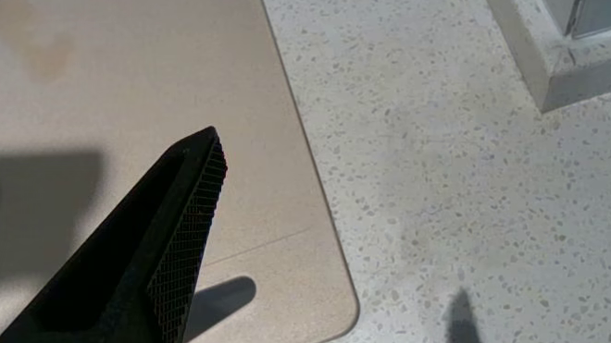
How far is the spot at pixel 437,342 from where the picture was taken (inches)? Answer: ~11.8 in
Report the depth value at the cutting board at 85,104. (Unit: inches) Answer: ~16.0 in
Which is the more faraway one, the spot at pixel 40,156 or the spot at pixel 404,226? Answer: the spot at pixel 40,156
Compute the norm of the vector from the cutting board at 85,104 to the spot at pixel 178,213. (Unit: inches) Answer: ~13.2 in
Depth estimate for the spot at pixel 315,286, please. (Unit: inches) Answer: ~12.7 in
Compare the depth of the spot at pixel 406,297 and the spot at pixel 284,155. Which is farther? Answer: the spot at pixel 284,155
